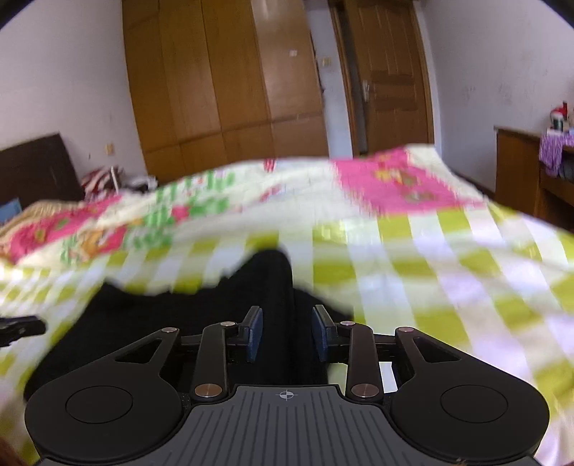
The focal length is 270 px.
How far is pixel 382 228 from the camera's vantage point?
0.422 meters

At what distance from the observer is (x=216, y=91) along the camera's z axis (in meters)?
1.850

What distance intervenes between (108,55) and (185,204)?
6.878 ft

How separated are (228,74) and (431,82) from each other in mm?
1986

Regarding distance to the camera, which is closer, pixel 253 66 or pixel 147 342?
pixel 147 342

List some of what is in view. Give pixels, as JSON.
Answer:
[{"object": "wooden side table", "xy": [527, 172]}, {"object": "dark headboard", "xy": [36, 168]}]

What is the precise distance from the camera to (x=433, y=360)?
2.76 inches

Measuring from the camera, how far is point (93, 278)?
459 millimetres

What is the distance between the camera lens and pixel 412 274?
12.48 inches

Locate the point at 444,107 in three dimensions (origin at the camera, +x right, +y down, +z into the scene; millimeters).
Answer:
(1559, -1402, 2071)

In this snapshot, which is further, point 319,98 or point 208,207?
point 319,98

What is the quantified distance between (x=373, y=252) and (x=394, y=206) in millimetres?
123

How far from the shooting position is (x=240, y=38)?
162.0 centimetres

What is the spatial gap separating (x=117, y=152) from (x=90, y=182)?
1.968 ft

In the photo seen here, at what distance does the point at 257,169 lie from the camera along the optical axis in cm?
99.4

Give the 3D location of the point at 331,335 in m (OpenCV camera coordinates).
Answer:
(0.016, 0.032, 0.093)

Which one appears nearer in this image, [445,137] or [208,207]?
[208,207]

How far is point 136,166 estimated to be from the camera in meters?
2.057
